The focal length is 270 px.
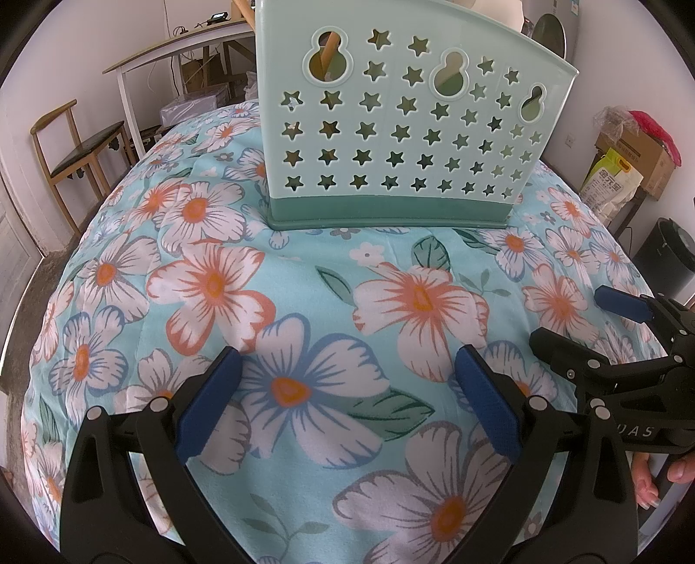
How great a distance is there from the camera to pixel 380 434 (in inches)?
3.38

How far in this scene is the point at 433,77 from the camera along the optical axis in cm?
9.5

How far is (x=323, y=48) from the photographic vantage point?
0.081 meters

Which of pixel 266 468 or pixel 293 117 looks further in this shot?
pixel 293 117

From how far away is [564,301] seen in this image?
138 millimetres

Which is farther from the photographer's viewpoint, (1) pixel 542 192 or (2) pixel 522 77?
(1) pixel 542 192

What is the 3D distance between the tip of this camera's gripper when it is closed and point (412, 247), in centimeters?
6.6

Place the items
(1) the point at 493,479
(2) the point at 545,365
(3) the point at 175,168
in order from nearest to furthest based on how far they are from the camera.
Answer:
(1) the point at 493,479, (2) the point at 545,365, (3) the point at 175,168

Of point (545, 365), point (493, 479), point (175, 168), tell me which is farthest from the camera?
point (175, 168)

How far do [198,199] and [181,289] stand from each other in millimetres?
70

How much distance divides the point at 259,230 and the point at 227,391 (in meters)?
0.095

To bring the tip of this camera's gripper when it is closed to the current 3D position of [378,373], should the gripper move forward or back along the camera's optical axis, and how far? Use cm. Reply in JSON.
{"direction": "back", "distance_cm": 2.8}

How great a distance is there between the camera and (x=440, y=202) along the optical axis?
0.161m

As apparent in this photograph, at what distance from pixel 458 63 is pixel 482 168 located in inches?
2.80

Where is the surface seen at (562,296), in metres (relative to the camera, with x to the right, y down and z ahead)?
(0.147, 0.014, 0.141)

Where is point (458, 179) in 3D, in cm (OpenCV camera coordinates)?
(6.7, -5.9, 14.8)

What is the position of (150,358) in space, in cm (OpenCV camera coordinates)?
(-9.2, 3.8, 9.4)

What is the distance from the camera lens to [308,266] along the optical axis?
13.4 centimetres

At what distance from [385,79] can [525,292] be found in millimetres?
141

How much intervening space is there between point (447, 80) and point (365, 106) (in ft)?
0.142

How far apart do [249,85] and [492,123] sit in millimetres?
1438

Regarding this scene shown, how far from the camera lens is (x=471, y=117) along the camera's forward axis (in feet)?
0.370

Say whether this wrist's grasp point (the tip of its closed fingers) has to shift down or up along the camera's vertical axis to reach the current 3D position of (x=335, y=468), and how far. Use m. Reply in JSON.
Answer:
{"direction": "down", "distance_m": 0.033}

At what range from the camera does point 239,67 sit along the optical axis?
141.6cm

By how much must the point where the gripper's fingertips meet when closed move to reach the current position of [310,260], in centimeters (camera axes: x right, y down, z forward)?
(-2.0, -4.2, 0.7)

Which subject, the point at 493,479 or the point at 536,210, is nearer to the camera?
the point at 493,479

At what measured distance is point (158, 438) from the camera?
47mm
